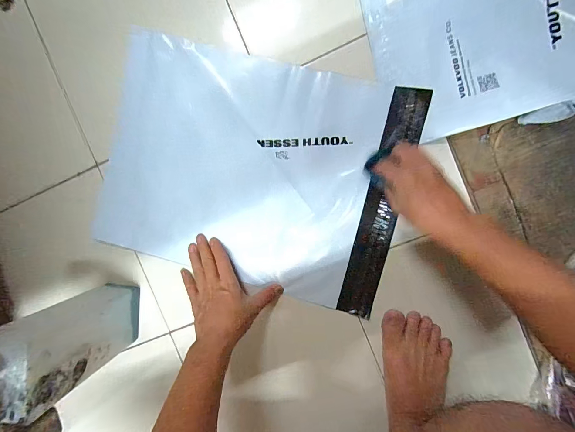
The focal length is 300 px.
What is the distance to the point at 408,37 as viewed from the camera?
1.387ft

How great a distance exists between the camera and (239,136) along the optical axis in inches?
17.98

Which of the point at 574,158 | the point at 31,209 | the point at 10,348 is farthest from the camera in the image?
the point at 31,209

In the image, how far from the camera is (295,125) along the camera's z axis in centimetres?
45.3

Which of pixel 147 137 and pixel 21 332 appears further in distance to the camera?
pixel 147 137

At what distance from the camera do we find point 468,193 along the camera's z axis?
0.427m

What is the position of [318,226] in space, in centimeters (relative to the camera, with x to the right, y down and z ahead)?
(4.8, 1.7, 46.6)

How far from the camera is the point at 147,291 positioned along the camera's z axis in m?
0.506

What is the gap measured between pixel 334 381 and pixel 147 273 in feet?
1.162

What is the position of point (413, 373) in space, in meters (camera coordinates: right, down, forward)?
(0.177, 0.222, 0.420)

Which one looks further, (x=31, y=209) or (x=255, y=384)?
(x=31, y=209)

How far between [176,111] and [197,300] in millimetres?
300

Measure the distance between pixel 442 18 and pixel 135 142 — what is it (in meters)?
0.498

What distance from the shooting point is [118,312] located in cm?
45.9

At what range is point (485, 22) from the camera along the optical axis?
404 mm

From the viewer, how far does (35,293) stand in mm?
576

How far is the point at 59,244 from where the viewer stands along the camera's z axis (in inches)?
25.01

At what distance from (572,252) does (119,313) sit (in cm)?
66.1

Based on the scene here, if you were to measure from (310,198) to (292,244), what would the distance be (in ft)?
0.256

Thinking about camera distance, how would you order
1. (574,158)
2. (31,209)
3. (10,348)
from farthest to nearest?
1. (31,209)
2. (574,158)
3. (10,348)

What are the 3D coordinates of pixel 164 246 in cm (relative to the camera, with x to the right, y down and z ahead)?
(-20.4, 5.1, 49.6)

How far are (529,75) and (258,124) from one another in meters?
0.376

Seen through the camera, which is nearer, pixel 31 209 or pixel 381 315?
pixel 381 315
